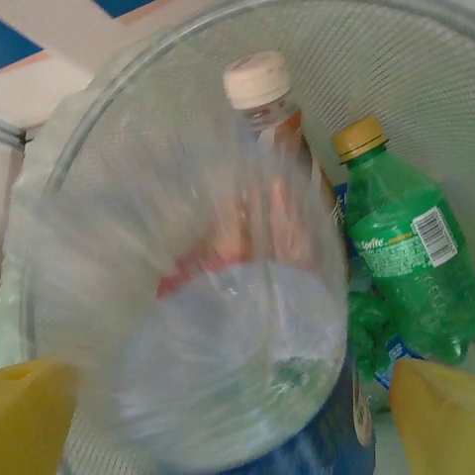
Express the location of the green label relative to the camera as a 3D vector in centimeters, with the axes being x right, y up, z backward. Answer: 10.7, -0.3, -22.0
